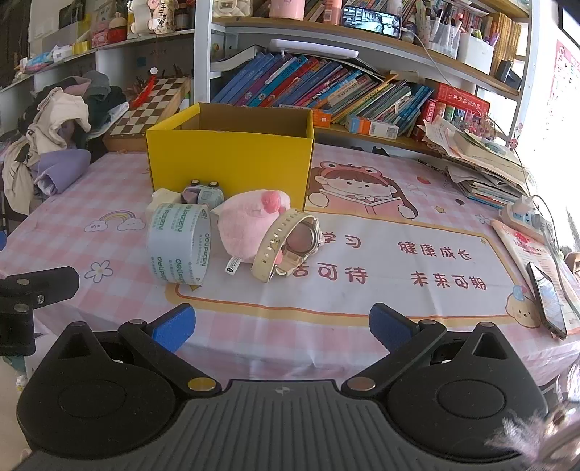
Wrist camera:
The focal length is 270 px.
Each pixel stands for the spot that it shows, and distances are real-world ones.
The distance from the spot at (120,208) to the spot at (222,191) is 17.4 centimeters.
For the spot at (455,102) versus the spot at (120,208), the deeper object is the spot at (455,102).
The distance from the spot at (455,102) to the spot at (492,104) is 17.9 centimeters.
